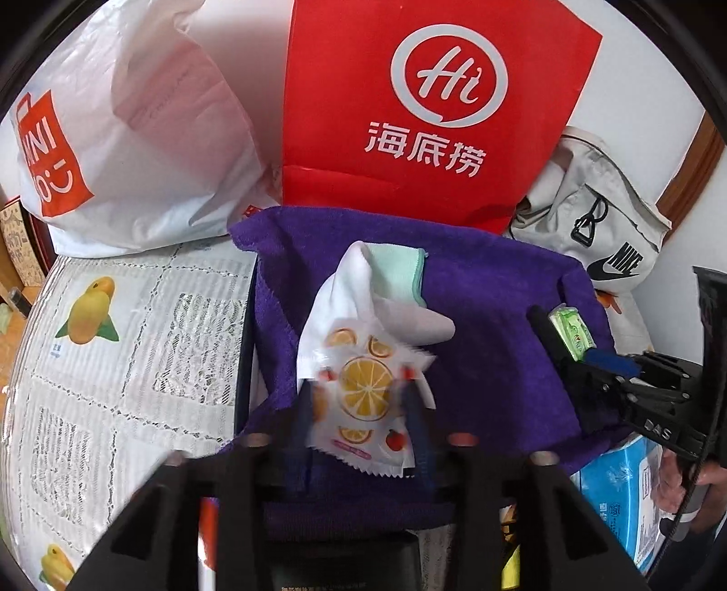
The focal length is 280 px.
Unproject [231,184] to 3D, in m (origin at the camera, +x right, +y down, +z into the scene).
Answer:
(-0.100, -0.104, 0.187)

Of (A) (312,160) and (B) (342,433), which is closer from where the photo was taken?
(B) (342,433)

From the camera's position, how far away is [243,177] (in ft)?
0.641

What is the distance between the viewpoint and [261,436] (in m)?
0.080

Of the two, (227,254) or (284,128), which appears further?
(227,254)

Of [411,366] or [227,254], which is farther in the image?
[227,254]

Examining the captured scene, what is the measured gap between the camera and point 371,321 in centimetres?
14.5

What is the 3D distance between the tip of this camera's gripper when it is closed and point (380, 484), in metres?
0.059

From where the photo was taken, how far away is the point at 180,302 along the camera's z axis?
17.6cm

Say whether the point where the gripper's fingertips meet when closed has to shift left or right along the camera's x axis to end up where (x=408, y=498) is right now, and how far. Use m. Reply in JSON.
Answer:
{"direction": "right", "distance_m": 0.027}

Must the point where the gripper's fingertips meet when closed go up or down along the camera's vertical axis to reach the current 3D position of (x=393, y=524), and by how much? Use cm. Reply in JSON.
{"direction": "down", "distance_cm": 6.1}

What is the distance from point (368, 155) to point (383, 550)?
243 mm

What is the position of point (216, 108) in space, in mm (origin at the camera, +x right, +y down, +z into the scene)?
(-98, -142, 133)

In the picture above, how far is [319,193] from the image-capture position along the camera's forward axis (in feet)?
0.741

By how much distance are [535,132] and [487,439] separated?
241 mm

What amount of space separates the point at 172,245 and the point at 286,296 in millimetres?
129

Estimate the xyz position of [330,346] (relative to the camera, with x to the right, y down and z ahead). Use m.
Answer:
(-0.015, 0.015, 0.141)

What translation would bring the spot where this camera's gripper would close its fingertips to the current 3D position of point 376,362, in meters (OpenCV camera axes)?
(0.009, -0.012, 0.005)

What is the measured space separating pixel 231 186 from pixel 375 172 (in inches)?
4.57

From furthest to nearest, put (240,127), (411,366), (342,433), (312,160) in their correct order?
(312,160) > (240,127) > (411,366) > (342,433)

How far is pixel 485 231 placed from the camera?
23.0 cm

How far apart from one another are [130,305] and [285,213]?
14.2 cm

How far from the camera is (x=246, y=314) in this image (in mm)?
147

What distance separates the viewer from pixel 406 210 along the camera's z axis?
0.770 ft

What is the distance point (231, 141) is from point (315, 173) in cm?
7.6

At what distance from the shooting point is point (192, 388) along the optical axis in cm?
14.8

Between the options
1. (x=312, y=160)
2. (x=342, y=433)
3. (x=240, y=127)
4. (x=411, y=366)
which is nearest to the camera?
(x=342, y=433)
